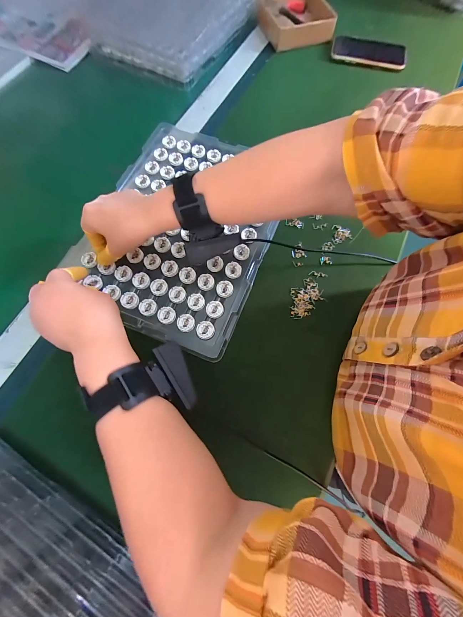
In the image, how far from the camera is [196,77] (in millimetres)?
515

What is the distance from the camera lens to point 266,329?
0.343 metres

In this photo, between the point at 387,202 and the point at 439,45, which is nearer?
the point at 387,202

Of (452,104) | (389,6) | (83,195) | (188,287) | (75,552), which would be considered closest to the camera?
(452,104)

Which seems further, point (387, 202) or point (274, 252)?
point (274, 252)

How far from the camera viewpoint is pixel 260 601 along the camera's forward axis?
0.120 meters

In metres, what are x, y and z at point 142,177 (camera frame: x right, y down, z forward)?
(-0.148, -0.217, 0.403)

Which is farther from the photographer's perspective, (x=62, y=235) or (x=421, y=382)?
(x=62, y=235)

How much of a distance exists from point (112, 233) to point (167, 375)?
179 mm

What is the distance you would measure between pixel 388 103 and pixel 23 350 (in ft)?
1.548

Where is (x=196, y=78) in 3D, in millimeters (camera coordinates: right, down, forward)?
(-75, -485, 514)

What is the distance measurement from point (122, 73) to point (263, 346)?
26.77 inches

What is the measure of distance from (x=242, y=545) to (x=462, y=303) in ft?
0.686

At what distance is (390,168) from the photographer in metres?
0.184

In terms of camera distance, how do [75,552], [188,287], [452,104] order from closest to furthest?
[452,104]
[75,552]
[188,287]

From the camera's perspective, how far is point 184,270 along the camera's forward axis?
1.129 ft

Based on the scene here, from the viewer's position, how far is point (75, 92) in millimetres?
561

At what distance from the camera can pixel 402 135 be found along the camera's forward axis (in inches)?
6.83

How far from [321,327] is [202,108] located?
0.481 meters

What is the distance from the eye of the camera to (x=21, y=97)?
539 mm

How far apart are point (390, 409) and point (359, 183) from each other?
7.18 inches

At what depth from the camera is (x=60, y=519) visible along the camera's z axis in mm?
216

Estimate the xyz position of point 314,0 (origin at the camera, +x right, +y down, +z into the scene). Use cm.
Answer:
(18.7, -69.1, 54.8)
